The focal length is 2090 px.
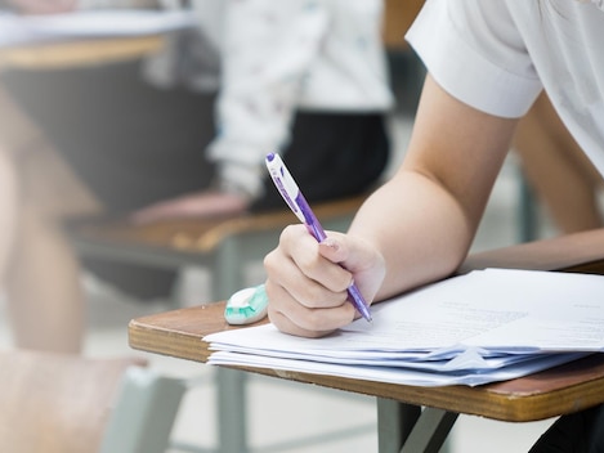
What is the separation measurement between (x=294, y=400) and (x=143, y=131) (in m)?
0.82

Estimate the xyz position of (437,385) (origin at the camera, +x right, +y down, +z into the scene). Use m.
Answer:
(0.08, 0.09, 1.19)

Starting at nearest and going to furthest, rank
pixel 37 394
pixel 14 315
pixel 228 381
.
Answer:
pixel 37 394 → pixel 228 381 → pixel 14 315

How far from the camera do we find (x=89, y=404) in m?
1.41

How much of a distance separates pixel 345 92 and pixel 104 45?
42cm

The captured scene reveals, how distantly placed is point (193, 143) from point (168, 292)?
2.50 ft

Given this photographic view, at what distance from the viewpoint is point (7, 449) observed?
146 cm

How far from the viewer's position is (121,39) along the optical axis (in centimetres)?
359

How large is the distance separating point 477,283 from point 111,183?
2.13 meters

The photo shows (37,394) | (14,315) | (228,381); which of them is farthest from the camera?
(14,315)

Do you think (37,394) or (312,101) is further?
(312,101)

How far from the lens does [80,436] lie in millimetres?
1406

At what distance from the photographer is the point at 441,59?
1.76m

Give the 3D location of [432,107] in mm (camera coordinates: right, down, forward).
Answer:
(112, -103, 1794)

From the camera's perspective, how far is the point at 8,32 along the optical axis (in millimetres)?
3598

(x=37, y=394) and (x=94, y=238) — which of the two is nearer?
(x=37, y=394)

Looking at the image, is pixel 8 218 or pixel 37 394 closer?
pixel 37 394

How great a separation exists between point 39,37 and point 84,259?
83cm

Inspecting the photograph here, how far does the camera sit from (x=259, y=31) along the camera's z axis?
3566 mm

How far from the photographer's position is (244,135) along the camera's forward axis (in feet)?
11.7

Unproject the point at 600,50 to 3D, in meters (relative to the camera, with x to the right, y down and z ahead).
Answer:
(0.23, -0.14, 1.62)

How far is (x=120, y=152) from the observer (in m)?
3.77

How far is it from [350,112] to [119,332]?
5.19 feet
